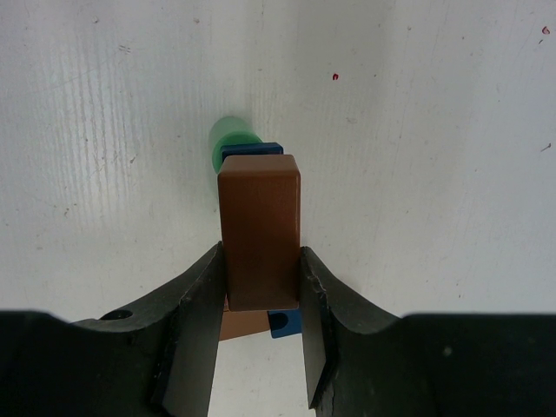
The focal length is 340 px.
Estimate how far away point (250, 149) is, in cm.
16.1
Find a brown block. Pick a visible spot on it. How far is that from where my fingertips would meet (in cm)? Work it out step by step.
Where the fingertips would meet: at (263, 251), depth: about 14.9 cm
Brown block: at (259, 218), depth: about 12.4 cm
Forward = object depth - fingertip depth = 12.4 - 14.9 = -2.5 cm
Right of the fingertips: about -0.1 cm
Down from the fingertips: about -1.5 cm
Distance = sqrt(forward^2 + right^2 + down^2) = sqrt((-2.5)^2 + (-0.1)^2 + (-1.5)^2) = 2.9 cm
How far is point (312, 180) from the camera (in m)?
0.253
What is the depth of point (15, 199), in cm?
21.6
